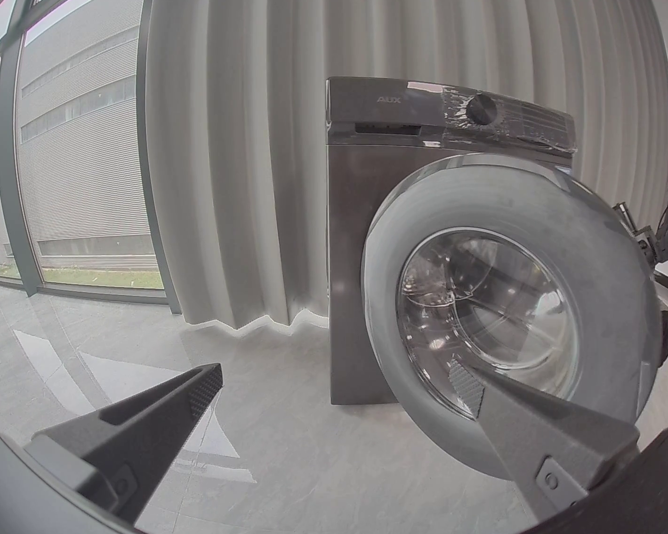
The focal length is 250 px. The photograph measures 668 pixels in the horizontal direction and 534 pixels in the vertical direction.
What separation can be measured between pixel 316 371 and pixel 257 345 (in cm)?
28.5

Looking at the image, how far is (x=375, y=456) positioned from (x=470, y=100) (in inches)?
33.41

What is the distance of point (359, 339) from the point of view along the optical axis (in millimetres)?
583

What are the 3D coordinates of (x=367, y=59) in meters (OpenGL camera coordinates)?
(0.121, 0.721, -0.677)

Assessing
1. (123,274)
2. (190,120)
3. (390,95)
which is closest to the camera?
(390,95)

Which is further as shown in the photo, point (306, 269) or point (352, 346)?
point (306, 269)

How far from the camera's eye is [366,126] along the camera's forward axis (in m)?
0.393

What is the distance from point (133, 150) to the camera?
2.926 ft

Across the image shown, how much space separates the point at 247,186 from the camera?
2.761 ft

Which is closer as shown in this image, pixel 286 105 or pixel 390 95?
pixel 390 95

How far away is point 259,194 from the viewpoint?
83.6cm

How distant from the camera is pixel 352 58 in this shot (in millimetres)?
676

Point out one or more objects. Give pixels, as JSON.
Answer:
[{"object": "tall window", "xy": [68, 144]}, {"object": "open door", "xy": [518, 314]}]

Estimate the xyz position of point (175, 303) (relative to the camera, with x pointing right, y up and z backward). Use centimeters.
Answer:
(-78.3, -19.4, -108.9)

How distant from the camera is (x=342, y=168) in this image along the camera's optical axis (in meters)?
0.422

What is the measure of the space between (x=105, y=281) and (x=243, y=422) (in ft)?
4.561

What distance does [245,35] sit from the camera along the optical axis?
59.4 centimetres

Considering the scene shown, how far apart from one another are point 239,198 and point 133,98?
2.603 ft
